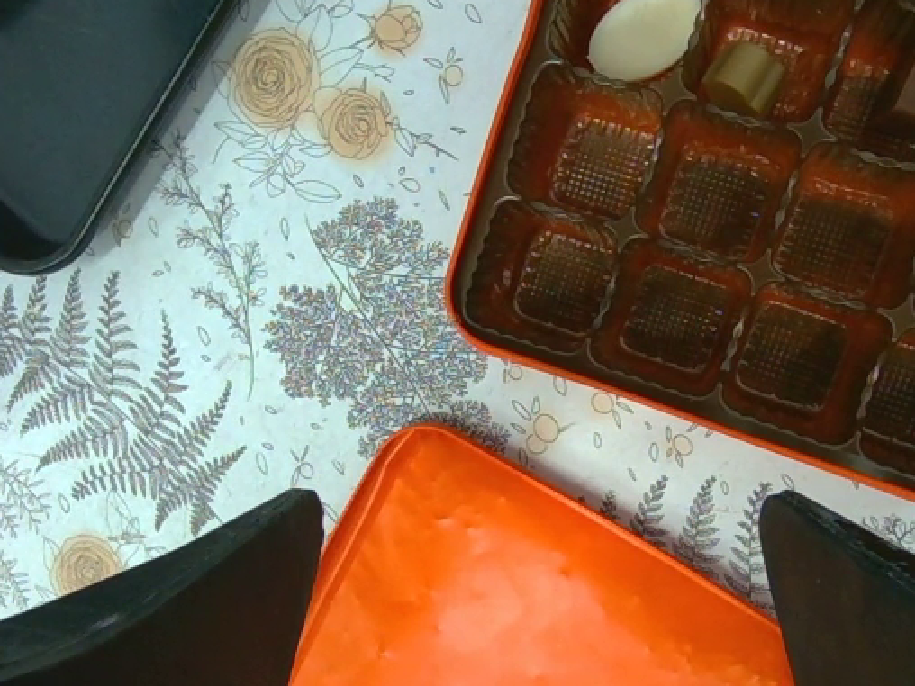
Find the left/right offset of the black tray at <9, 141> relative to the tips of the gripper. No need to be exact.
Left by 9 inches
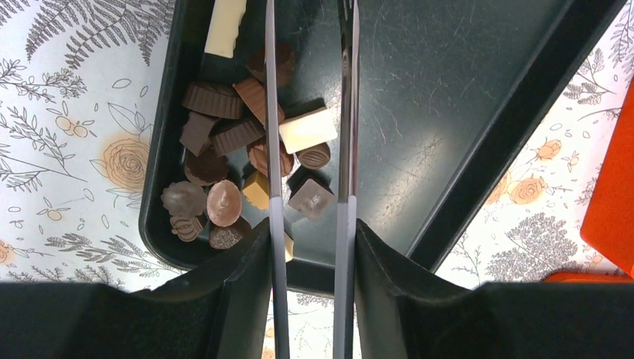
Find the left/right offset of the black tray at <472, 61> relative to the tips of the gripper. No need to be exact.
Right by 4 inches
